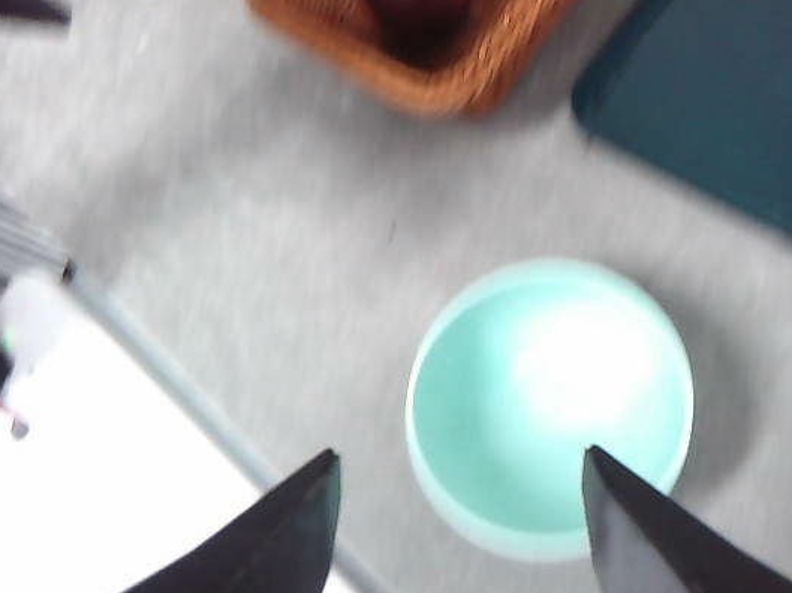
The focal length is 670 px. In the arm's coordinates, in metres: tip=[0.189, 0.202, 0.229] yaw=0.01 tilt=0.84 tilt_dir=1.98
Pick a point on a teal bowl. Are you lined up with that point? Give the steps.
Teal bowl: at (548, 400)
Spot straight below the gripper: (641, 536)
Error right in the image ≈ -0.038 m
Error up in the image ≈ 0.063 m
Image right, in the arm's axes = (cos(yaw), sin(yaw)) = (cos(0.01), sin(0.01)) = (1.000, 0.010)
Image up, in the arm's axes = (-sin(yaw), cos(yaw)) = (-0.010, 1.000)
Move = error right × image right + error up × image up = -0.038 × (1.000, 0.010) + 0.063 × (-0.010, 1.000) = (-0.039, 0.063) m
New position = tip + move = (0.189, 0.202) + (-0.039, 0.063) = (0.150, 0.265) m
Distance to move = √((-0.039)² + 0.063²) = 0.074 m
Lined up (within 0.02 m)? 0.074 ≥ 0.02, so no
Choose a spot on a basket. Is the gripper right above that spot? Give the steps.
Basket: at (475, 62)
Spot straight below the gripper: (641, 536)
Error right in the image ≈ -0.049 m
Error up in the image ≈ 0.218 m
Image right, in the arm's axes = (cos(yaw), sin(yaw)) = (cos(0.01), sin(0.01)) = (1.000, 0.010)
Image up, in the arm's axes = (-sin(yaw), cos(yaw)) = (-0.010, 1.000)
Move = error right × image right + error up × image up = -0.049 × (1.000, 0.010) + 0.218 × (-0.010, 1.000) = (-0.051, 0.218) m
New position = tip + move = (0.189, 0.202) + (-0.051, 0.218) = (0.138, 0.420) m
Distance to move = √((-0.051)² + 0.218²) = 0.224 m
Lined up (within 0.02 m)? 0.224 ≥ 0.02, so no
